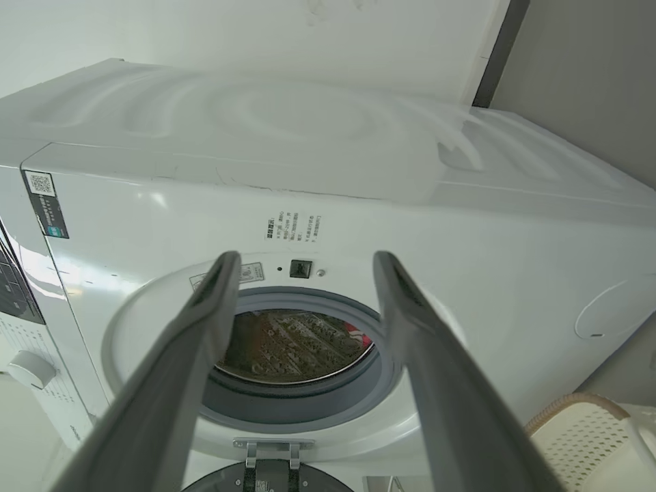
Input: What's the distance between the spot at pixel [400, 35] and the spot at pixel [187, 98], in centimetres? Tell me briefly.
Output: They're about 53.8 centimetres apart.
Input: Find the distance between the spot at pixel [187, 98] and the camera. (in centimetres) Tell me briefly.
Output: It's roughly 47.3 centimetres from the lens.
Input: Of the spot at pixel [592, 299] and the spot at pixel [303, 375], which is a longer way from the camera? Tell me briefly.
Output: The spot at pixel [303, 375].
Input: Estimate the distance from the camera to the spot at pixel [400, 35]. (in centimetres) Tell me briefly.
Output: It's 76.7 centimetres away.
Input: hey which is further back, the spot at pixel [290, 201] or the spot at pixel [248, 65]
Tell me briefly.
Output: Probably the spot at pixel [248, 65].
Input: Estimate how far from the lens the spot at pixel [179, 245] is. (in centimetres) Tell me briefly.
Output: Somewhere near 30.7 centimetres.
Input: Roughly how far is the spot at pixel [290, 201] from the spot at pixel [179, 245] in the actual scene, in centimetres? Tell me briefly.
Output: 11.4 centimetres or so.
